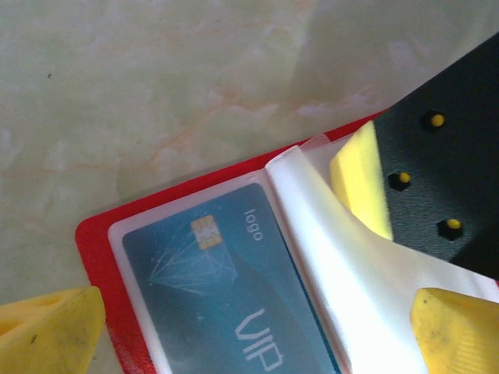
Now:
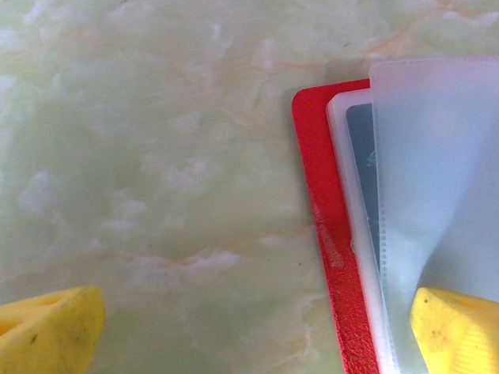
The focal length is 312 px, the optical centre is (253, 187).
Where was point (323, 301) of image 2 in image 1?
out of view
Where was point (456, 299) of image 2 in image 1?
on the gripper
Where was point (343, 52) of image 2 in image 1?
[136, 149]
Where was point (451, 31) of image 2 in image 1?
[236, 123]
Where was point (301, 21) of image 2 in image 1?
[94, 122]
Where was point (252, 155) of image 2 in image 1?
[45, 258]
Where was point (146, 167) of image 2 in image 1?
out of view
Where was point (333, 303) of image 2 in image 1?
out of view
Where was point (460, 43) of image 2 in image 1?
[243, 134]
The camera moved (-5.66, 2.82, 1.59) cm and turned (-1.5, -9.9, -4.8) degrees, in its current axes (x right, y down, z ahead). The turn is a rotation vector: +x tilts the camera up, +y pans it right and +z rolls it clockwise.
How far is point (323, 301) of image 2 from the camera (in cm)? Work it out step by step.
In image 1: out of view, so can't triangulate
Depth ≈ 10.1 cm
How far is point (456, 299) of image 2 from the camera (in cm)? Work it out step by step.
In image 1: it moves with the camera, so can't triangulate
Depth ≈ 7.7 cm
